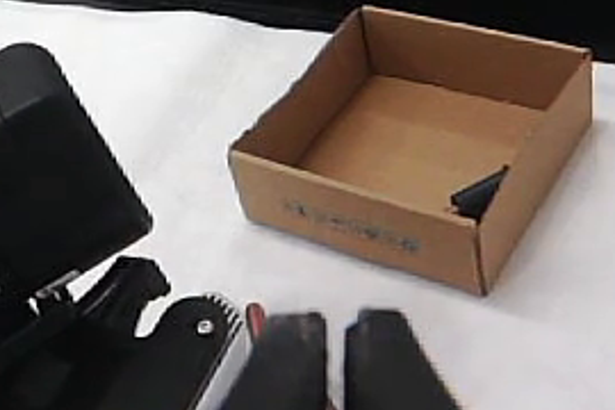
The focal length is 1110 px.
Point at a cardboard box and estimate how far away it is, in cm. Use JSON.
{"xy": [370, 208], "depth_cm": 54.9}
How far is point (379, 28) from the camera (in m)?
0.678
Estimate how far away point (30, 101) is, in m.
0.321
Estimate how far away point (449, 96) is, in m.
0.673
